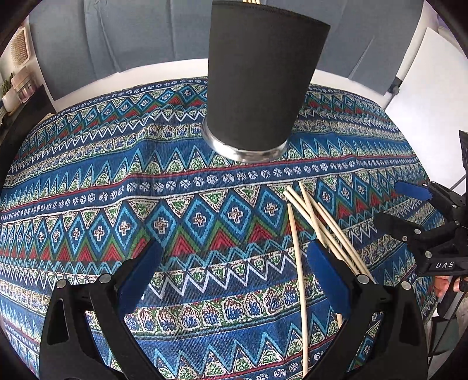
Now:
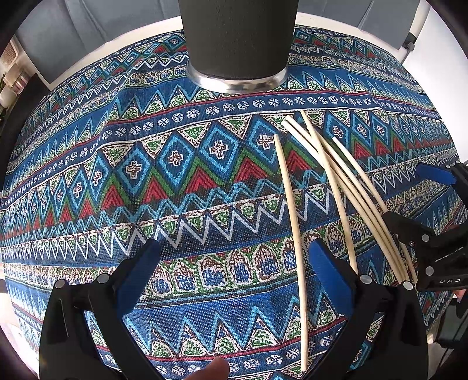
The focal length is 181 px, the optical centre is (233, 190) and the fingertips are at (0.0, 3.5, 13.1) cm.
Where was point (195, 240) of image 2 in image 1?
[219, 286]
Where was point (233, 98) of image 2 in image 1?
[244, 167]
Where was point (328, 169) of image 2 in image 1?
[317, 229]
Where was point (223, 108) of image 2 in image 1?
[237, 177]
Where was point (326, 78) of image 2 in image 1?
[319, 144]
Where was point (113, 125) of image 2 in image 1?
[136, 178]
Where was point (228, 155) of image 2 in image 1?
[243, 220]
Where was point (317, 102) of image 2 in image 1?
[311, 170]
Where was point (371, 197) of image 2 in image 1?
[350, 248]
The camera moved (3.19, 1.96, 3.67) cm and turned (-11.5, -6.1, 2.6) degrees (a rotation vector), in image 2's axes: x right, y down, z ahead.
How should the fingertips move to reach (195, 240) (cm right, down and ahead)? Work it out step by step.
Same point in image 1: (219, 286)
Lens distortion: large, but it has little effect on this depth
Corrected for the turn = (219, 286) rotated by (11.5, 6.1, -2.6) degrees = (242, 243)
Disparity in x = 242 − 195 = 47 px
Pixels from centre = 242 − 233 = 9 px
Depth = (focal length × move right − pixels from centre × move ahead) ÷ disparity = (181 × 3.19 − 9 × 3.67) ÷ 47 = (577.39 − 33.03) ÷ 47 = 544.36 ÷ 47 = 11.6 cm
Right of the camera = (x − centre x) × depth ÷ focal length = (195 − 233) × 11.6 ÷ 181 = -2.4 cm
Down from the camera = (y − centre y) × depth ÷ focal length = (240 − 190) × 11.6 ÷ 181 = 3.2 cm
Offset = (right, down, depth) − fingertips = (-2.4, 3.2, 11.6) − (0.0, 3.5, 13.1) = (-2.4, -0.3, -1.5) cm
If I closed now, would that point be between the fingertips? maybe
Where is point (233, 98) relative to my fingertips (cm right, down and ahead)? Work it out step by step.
Same point in image 1: (244, 167)
Lens distortion: small
Corrected for the turn = (244, 167) rotated by (11.5, 6.1, -2.6) degrees = (263, 127)
Disparity in x = 263 − 233 = 30 px
Pixels from centre = 263 − 233 = 30 px
Depth = (focal length × move right − pixels from centre × move ahead) ÷ disparity = (181 × 3.19 − 30 × 3.67) ÷ 30 = (577.39 − 110.1) ÷ 30 = 467.29 ÷ 30 = 15.6 cm
Right of the camera ≈ 0.0 cm
Down from the camera ≈ -8.7 cm
Offset = (right, down, depth) − fingertips = (0.0, -8.7, 15.6) − (0.0, 3.5, 13.1) = (0.0, -12.2, 2.5) cm
If I closed now, would that point be between the fingertips? no
